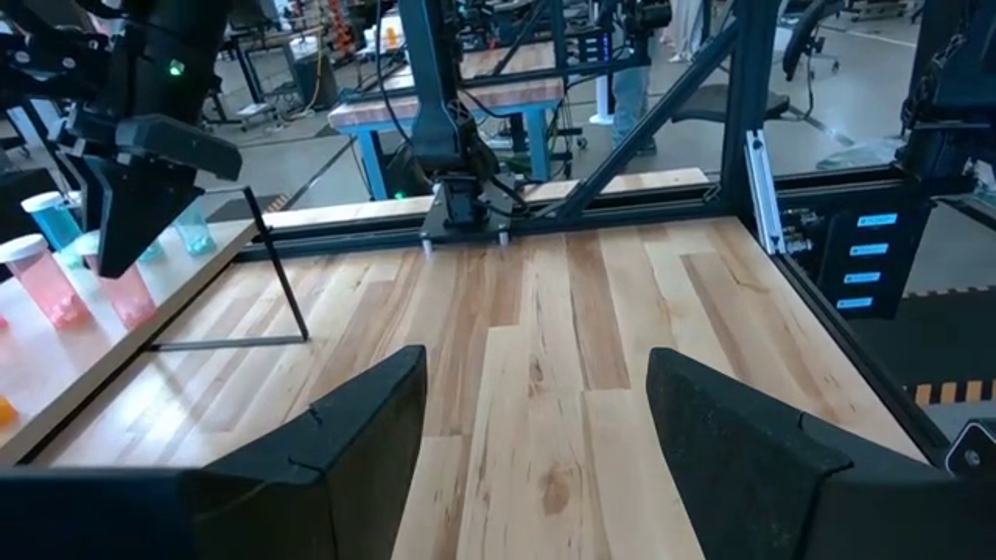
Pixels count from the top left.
Query: Straight-line distance, gripper fingertips to the pink bottle at [25, 255]? Reply in plain English.
Result: Roughly 393 mm.
